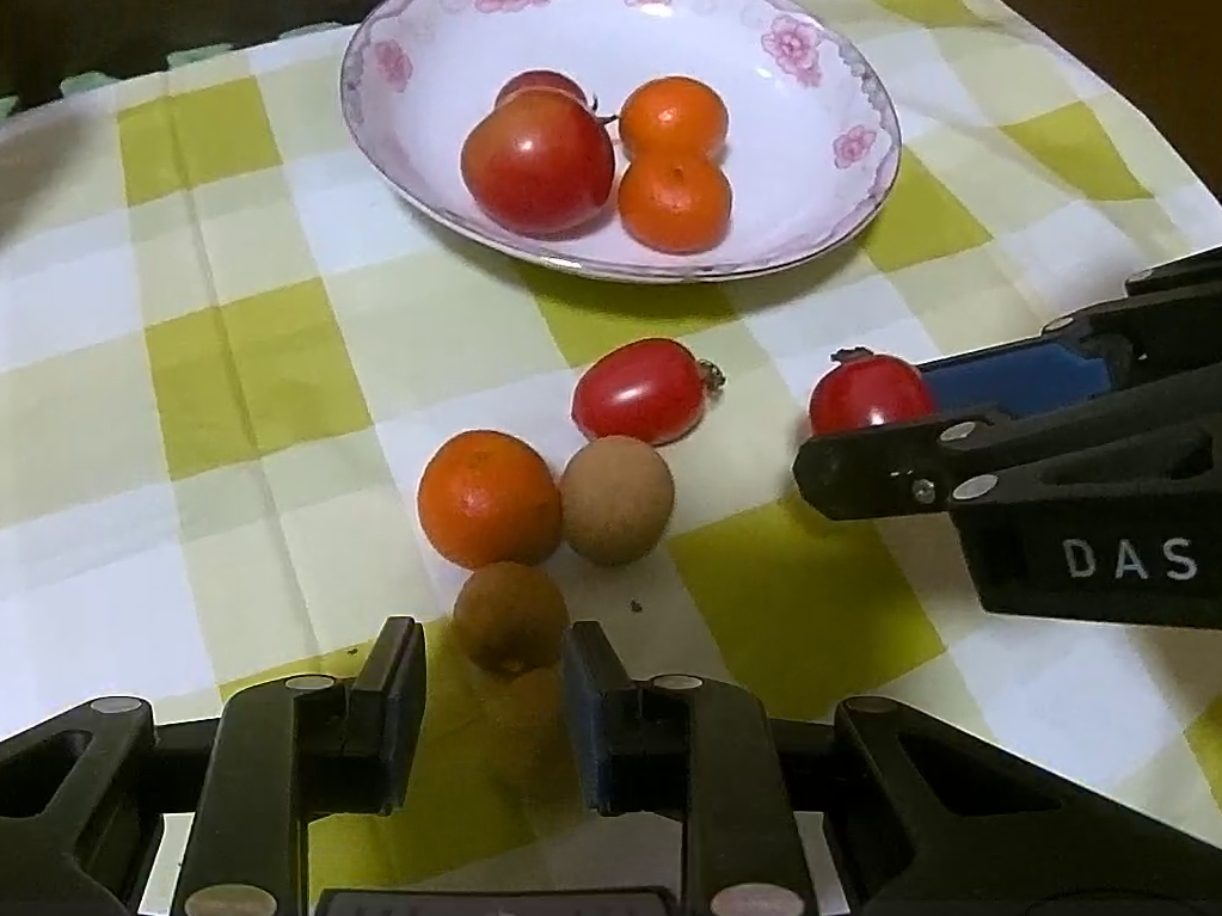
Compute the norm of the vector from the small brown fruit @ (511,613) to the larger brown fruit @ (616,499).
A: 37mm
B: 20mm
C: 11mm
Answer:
A
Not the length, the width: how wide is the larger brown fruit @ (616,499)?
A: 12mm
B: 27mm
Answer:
B
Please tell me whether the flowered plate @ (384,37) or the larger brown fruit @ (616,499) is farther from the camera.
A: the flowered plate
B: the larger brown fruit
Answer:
A
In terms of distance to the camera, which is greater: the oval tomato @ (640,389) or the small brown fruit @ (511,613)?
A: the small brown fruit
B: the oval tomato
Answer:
B
